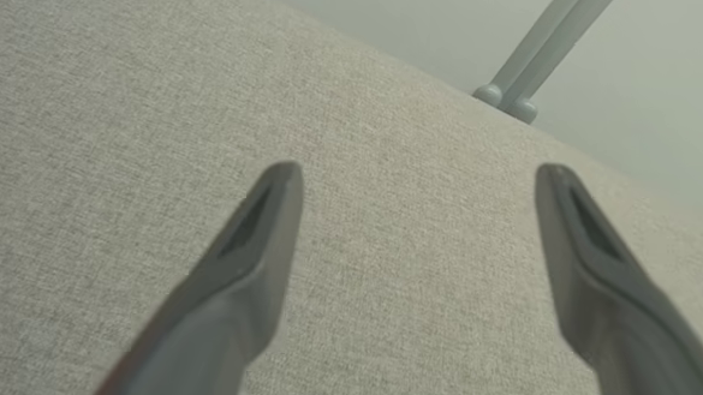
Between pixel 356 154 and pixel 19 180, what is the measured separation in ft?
0.476

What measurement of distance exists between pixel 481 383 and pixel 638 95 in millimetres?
664

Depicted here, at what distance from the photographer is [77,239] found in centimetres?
19.7

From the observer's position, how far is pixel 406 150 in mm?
314

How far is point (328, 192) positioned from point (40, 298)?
0.120 m

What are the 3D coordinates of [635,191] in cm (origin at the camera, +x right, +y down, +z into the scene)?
(21.4, -0.4, 42.7)

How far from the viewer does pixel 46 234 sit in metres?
0.193

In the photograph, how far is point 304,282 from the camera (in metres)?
0.225

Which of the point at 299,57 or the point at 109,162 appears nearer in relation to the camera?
the point at 109,162

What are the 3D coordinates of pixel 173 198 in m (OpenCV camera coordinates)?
(-0.065, 0.000, 0.224)

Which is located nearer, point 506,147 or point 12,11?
point 12,11

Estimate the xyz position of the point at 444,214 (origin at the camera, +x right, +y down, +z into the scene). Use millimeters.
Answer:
(47, 8, 291)

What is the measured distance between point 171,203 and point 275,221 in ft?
0.458

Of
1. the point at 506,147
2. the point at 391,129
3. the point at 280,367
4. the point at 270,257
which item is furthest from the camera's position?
the point at 506,147

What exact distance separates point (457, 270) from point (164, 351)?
20.6 cm

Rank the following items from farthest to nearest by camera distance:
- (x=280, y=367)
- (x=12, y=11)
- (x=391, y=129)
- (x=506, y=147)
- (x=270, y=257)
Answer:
(x=506, y=147) > (x=391, y=129) > (x=12, y=11) > (x=280, y=367) > (x=270, y=257)

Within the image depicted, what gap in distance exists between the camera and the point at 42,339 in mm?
173

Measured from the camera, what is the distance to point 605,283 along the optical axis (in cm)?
8.0

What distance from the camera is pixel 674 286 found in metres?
0.351

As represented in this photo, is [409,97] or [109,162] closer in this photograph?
[109,162]

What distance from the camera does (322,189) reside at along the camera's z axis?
0.866 feet

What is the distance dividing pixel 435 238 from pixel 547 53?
0.532 m

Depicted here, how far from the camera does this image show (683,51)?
71.2 cm
